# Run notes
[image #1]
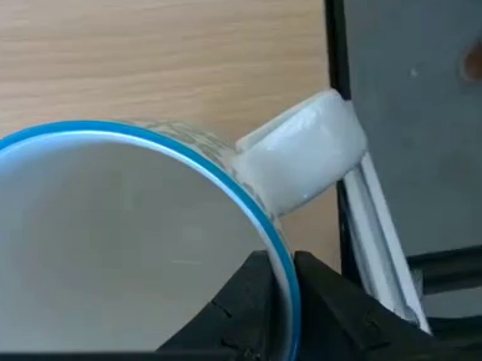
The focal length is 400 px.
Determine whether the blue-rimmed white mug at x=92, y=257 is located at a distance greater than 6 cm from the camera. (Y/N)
Y

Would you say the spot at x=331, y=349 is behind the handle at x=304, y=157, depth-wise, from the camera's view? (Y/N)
N

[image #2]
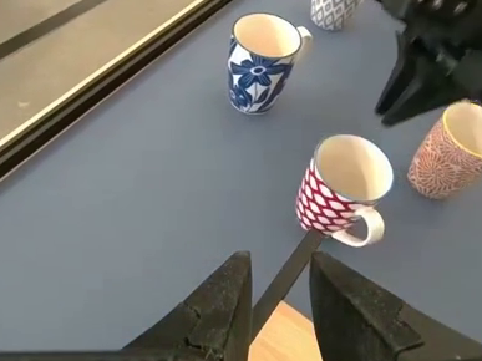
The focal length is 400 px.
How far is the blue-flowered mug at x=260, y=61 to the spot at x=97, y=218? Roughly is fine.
They're about 26 cm apart.

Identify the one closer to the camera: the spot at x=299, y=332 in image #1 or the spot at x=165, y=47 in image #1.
The spot at x=299, y=332 in image #1 is in front.

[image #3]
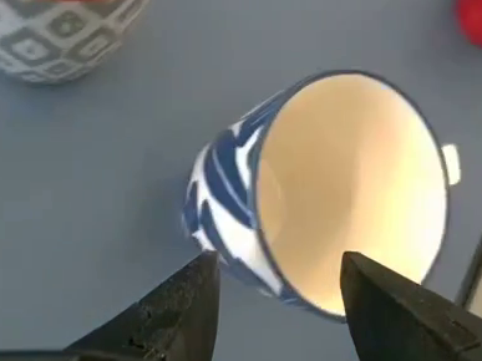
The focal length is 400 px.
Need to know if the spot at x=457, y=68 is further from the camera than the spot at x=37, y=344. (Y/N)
Y

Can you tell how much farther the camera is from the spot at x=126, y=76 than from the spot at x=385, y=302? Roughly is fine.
About 13 cm further away.

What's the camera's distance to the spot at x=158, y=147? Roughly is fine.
Maybe 22 cm.

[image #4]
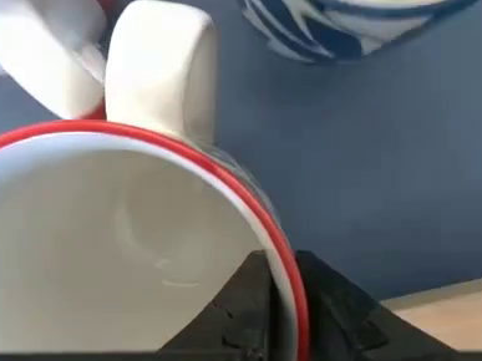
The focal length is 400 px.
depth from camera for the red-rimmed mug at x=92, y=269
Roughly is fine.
Depth: 14 cm.

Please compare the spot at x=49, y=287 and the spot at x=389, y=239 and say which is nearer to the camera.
The spot at x=49, y=287 is the nearer one.

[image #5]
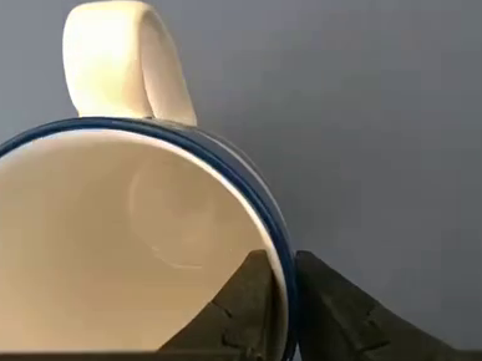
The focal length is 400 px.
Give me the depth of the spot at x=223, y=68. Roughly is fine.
That's 19 cm.

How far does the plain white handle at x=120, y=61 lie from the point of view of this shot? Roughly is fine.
It's roughly 11 cm from the lens.

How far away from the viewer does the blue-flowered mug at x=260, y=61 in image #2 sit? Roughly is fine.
Roughly 48 cm.

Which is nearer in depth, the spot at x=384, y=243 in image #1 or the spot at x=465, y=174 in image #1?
The spot at x=384, y=243 in image #1 is closer.

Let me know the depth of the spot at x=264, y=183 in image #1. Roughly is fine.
Approximately 10 cm.

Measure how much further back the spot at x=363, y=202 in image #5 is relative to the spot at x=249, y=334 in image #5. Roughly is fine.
It's 13 cm farther away.

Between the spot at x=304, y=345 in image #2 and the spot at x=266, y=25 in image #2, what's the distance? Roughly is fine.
I'd say 38 cm.

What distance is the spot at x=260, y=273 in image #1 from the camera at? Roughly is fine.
Close to 9 cm.

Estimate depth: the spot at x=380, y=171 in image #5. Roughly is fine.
Roughly 19 cm.

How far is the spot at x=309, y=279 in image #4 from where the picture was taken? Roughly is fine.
The camera is 9 cm from the spot at x=309, y=279 in image #4.

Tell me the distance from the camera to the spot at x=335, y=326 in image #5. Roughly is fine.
That's 7 cm.

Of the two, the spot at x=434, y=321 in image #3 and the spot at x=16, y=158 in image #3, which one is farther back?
Probably the spot at x=16, y=158 in image #3.

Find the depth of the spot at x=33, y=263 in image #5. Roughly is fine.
Depth: 12 cm.

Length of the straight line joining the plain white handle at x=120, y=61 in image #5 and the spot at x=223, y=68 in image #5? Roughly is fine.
That's roughly 9 cm.

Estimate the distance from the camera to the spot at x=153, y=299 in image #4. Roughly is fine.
14 cm from the camera.

